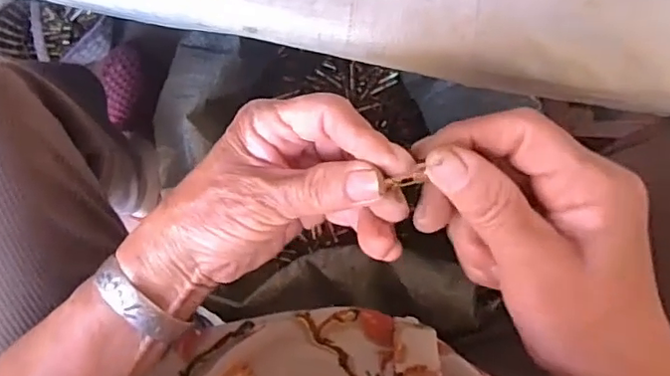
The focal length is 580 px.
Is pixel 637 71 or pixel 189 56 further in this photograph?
pixel 189 56

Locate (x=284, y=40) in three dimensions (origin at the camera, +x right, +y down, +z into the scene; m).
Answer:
(-0.034, -0.098, 0.374)

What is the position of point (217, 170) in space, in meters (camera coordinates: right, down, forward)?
(-0.057, -0.008, 0.273)

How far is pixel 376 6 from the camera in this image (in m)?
0.36

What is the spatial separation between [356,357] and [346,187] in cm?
15.7

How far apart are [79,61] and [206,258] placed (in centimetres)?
51.3

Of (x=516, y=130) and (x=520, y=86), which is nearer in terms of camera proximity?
(x=516, y=130)

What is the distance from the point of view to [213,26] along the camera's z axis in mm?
367

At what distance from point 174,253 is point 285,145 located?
76 mm

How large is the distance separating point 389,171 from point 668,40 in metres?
0.24

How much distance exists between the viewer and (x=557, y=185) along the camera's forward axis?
9.81 inches

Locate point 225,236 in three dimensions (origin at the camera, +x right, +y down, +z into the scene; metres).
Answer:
(-0.052, 0.022, 0.270)

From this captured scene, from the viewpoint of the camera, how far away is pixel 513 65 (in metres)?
0.38

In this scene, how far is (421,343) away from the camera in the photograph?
1.258ft

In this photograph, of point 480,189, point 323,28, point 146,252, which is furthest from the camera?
point 323,28

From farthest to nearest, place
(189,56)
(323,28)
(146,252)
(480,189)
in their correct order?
(189,56) > (323,28) > (146,252) > (480,189)

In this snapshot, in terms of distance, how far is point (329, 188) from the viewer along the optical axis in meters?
0.26

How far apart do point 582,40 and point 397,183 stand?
19.7cm

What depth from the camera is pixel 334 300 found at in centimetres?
47.7

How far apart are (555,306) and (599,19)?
0.22 metres

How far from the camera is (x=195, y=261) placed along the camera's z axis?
11.18 inches

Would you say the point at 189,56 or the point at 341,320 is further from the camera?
the point at 189,56

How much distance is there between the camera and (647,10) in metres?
0.39
